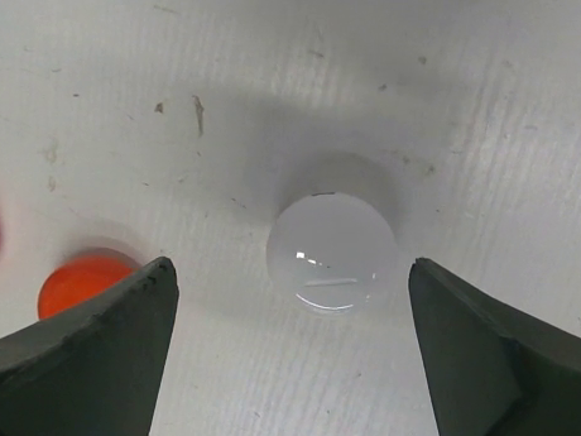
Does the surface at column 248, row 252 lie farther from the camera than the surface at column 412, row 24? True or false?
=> True.
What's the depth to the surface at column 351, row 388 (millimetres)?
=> 215 mm.
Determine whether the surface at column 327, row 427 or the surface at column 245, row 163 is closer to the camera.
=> The surface at column 245, row 163.
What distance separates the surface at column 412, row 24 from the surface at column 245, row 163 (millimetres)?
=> 80 mm.
